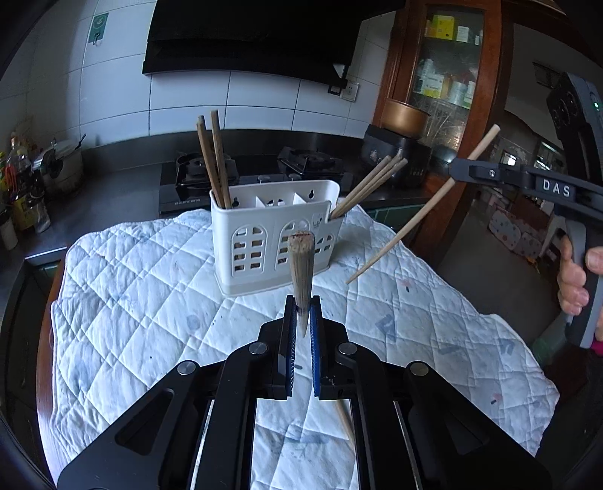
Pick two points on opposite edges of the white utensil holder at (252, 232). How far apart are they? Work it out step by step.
Physical size: about 15.5 cm
Opposite edges: (274, 182), (282, 285)
Size in pixels = sqrt((282 - 274)^2 + (285 - 182)^2) = 103 px
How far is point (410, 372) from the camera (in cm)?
6.7
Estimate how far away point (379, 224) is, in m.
0.57
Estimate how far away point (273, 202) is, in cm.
33.5
